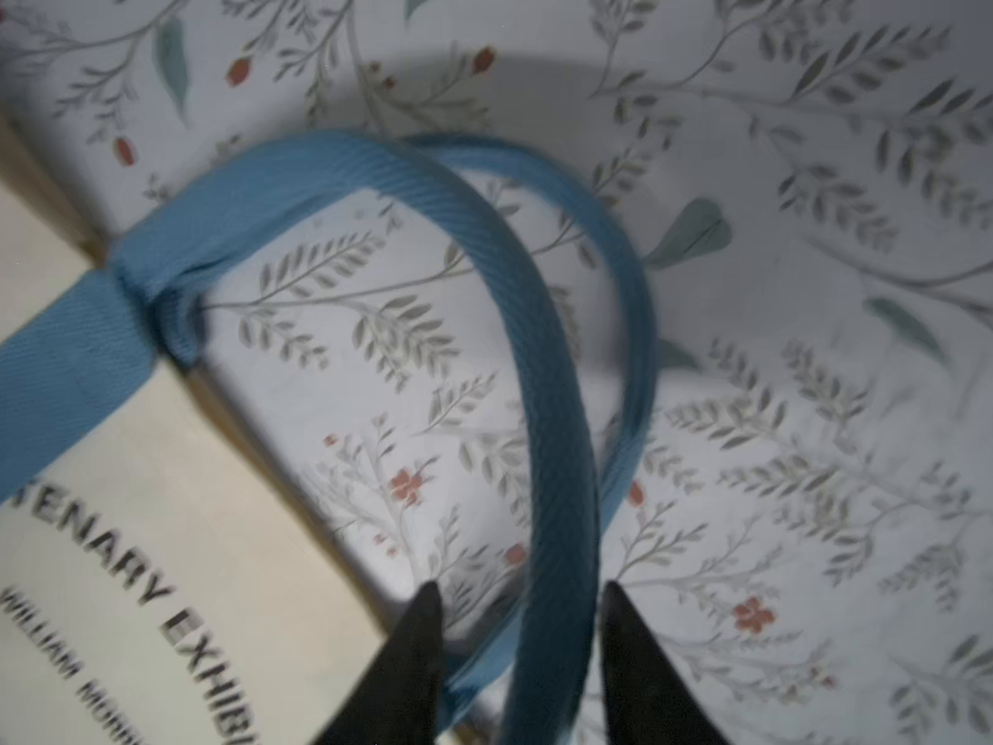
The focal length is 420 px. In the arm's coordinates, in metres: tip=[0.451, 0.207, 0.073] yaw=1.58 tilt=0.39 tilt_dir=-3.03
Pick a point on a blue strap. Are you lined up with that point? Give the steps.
Blue strap: at (242, 205)
Spot straight below the gripper: (526, 603)
Gap right in the picture ≈ -0.091 m
Gap up in the picture ≈ 0.094 m
Picture right, in the arm's axes = (cos(yaw), sin(yaw)) = (cos(1.58), sin(1.58)) = (-0.009, 1.000)
Picture up, in the arm's axes = (-sin(yaw), cos(yaw)) = (-1.000, -0.009)
Move = gap right × picture right + gap up × picture up = -0.091 × (-0.009, 1.000) + 0.094 × (-1.000, -0.009) = (-0.093, -0.092) m
Goal = tip + move = (0.451, 0.207) + (-0.093, -0.092) = (0.358, 0.115) m
Length of the move = √((-0.093)² + (-0.092)²) = 0.131 m
Lined up (within 0.02 m)? 0.131 ≥ 0.02, so no
